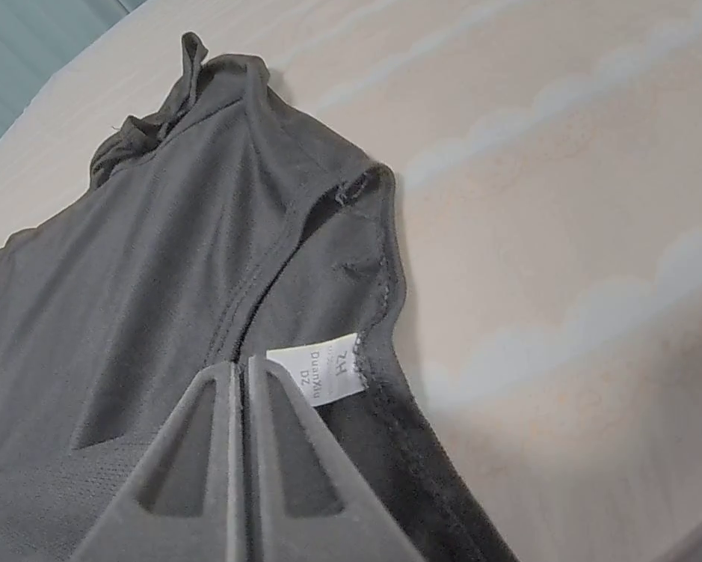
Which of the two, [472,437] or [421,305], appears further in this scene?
[421,305]

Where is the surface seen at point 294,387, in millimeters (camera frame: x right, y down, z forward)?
(-12, 24, 88)

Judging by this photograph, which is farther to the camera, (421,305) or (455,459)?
(421,305)

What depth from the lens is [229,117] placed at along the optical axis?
8.28 inches

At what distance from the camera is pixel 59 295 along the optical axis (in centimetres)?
20.1

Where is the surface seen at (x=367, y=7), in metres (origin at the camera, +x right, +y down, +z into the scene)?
(0.022, -0.183, 0.229)

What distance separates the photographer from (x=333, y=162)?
0.156 meters

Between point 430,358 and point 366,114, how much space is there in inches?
4.65

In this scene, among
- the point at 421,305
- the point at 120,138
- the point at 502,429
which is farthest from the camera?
the point at 120,138

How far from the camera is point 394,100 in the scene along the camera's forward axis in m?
0.174

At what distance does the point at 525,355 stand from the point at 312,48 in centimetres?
22.5

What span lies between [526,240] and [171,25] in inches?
23.84

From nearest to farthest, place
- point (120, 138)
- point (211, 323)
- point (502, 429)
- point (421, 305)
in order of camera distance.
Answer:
point (502, 429) → point (421, 305) → point (211, 323) → point (120, 138)

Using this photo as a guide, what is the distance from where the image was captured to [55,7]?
1.039 metres

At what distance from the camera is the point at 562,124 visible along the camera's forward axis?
0.433ft

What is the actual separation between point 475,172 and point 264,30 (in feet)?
0.846

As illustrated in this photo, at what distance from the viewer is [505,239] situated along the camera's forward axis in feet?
0.410

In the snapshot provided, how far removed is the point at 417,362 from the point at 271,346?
0.049m

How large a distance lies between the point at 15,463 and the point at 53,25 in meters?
1.898

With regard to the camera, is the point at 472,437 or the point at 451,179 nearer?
the point at 472,437

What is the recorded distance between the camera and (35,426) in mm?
147

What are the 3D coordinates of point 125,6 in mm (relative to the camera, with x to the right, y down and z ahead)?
(-890, -1112, 1138)

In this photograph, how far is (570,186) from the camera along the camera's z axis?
122 mm
